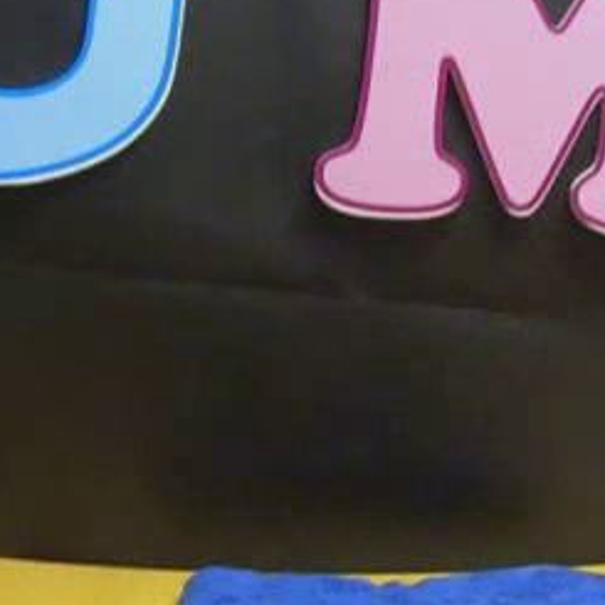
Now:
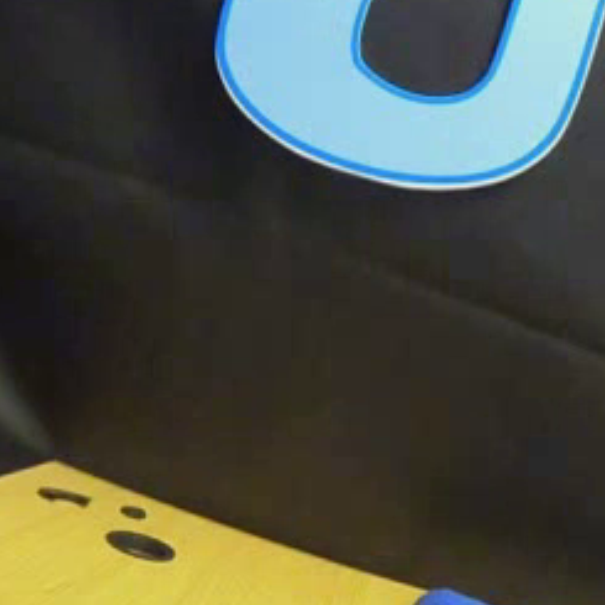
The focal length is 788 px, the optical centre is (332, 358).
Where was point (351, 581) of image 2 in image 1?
[124, 581]
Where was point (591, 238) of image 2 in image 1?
[237, 180]
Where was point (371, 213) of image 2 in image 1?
[11, 217]
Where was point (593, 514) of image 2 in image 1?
[336, 454]
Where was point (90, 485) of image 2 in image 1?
out of view
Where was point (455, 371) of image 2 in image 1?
[139, 348]
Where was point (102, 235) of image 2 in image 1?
out of view
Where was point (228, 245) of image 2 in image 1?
out of view
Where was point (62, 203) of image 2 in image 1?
out of view
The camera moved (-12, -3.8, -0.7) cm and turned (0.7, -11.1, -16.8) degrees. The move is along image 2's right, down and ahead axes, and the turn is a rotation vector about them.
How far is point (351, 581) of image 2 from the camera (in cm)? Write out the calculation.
Same point in image 1: (124, 581)
Lens distortion: too large to triangulate
Depth by eye ≈ 63.7 cm
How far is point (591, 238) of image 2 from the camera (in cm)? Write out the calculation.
Same point in image 1: (237, 180)
Lens distortion: too large to triangulate
Depth by eye ≈ 57.6 cm
